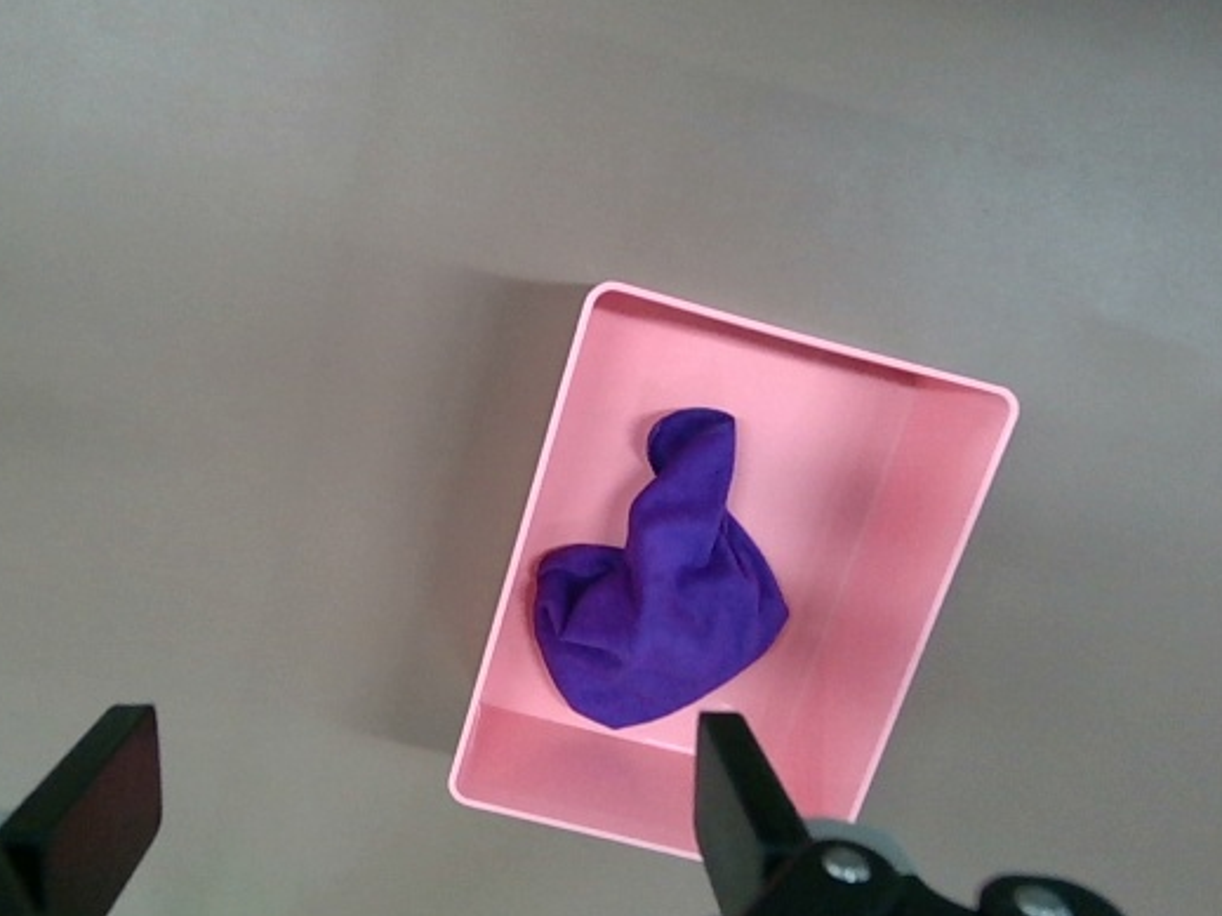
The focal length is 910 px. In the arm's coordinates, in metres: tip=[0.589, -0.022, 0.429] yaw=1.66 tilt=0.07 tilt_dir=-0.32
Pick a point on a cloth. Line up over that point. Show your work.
Cloth: pixel (651, 620)
Spot straight below the gripper: (494, 369)
Gap right in the picture ≈ 0.099 m
Gap up in the picture ≈ -0.155 m
Picture right, in the arm's axes = (cos(yaw), sin(yaw)) = (cos(1.66), sin(1.66)) = (-0.089, 0.996)
Picture up, in the arm's axes = (-sin(yaw), cos(yaw)) = (-0.996, -0.089)
Move = gap right * picture right + gap up * picture up = 0.099 * (-0.089, 0.996) + (-0.155) * (-0.996, -0.089) = (0.146, 0.112) m
Target = tip + move = (0.589, -0.022) + (0.146, 0.112) = (0.735, 0.090) m
Length of the move = sqrt(0.146^2 + 0.112^2) = 0.184 m
Already lined up (within 0.02 m)? 0.184 >= 0.02, so no
